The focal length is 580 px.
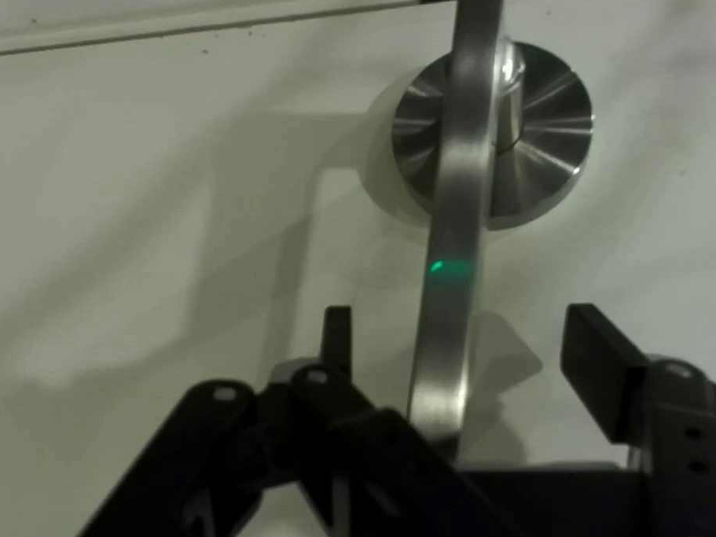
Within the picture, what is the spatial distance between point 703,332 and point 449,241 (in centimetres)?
9.6

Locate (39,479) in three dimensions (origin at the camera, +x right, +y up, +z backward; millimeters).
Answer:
(-123, -82, -221)

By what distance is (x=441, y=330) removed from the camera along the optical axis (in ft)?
0.425

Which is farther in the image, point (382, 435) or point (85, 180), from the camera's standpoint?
point (85, 180)

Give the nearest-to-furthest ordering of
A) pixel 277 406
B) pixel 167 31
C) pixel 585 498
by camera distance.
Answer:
pixel 585 498, pixel 277 406, pixel 167 31

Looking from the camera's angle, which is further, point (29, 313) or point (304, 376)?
point (29, 313)

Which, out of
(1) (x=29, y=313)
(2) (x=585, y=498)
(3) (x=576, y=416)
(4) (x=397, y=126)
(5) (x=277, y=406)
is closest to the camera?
(2) (x=585, y=498)

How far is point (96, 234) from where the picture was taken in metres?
0.249

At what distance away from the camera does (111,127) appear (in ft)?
0.865

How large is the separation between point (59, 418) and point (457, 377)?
0.176m

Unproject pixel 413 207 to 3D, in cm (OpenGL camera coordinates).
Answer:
(2.1, 2.2, -21.3)

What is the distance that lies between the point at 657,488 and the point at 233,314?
0.167 meters

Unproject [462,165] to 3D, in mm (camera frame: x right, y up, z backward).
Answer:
(26, 25, -142)

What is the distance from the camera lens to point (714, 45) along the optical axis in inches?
7.84

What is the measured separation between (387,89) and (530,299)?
0.331 feet

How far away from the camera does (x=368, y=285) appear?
20.9 centimetres

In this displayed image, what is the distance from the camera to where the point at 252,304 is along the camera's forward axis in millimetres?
219

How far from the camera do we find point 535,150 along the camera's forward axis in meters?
0.194

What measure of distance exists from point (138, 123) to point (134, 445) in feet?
0.458

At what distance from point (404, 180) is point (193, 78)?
0.116 metres

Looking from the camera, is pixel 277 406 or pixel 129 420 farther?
pixel 129 420

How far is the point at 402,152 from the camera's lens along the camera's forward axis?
0.207 m

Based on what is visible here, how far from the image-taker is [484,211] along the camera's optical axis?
5.68 inches
